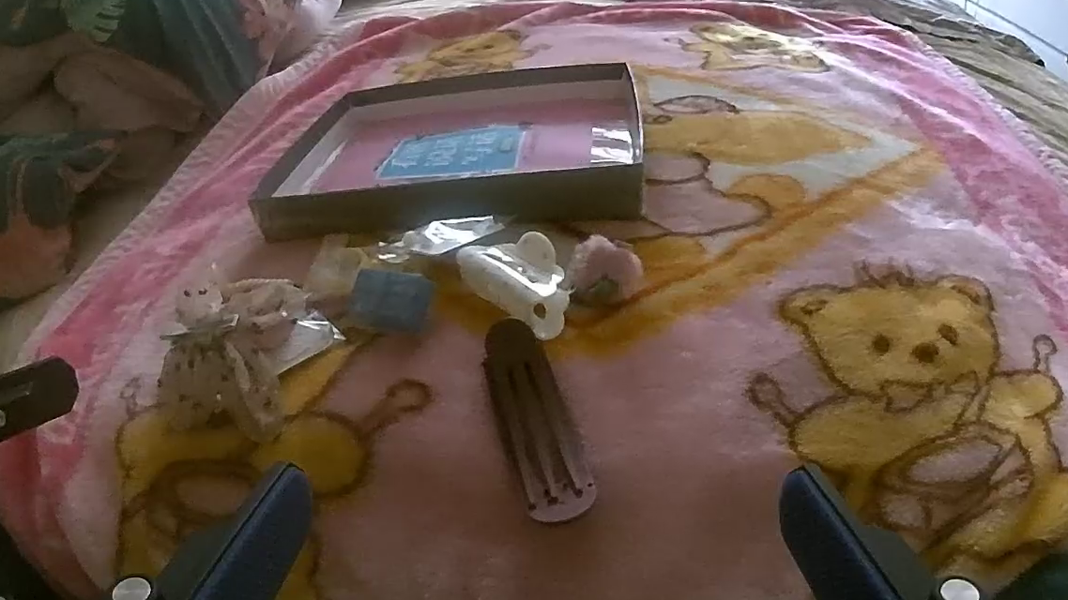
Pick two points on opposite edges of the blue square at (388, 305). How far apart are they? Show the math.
Actual span ≈ 3.6 cm
Edges: (383, 334), (396, 269)
Span in pixels = √((396 - 383)² + (334 - 269)²) = 66 px
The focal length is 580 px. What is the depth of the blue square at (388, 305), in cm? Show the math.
Depth = focal length × actual span / span in pixels = 580 × 3.6 / 66 = 31.6 cm
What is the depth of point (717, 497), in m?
0.231
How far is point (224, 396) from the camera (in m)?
0.261
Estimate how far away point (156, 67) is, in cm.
53.9
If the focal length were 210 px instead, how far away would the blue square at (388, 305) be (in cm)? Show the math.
Depth = focal length × actual span / span in pixels = 210 × 3.6 / 66 = 11.5 cm
